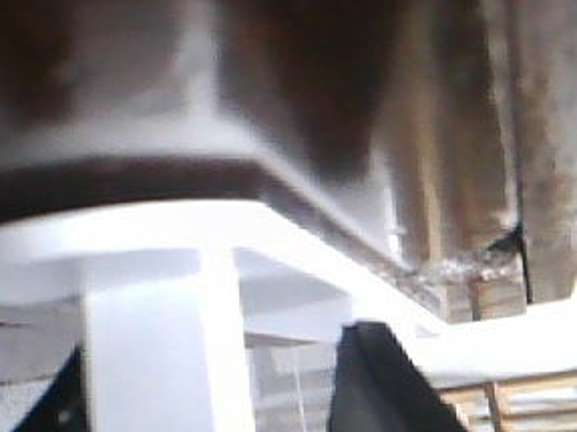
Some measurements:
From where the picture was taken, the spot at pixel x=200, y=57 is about 58 mm away.
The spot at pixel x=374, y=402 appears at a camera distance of 98 mm.
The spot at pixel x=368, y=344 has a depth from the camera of 110 mm.
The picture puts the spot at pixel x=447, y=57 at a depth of 68 mm.
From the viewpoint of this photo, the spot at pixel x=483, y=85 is 77 mm away.
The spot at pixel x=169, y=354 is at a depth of 91 mm.
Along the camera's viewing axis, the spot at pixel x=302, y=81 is 66 mm out.
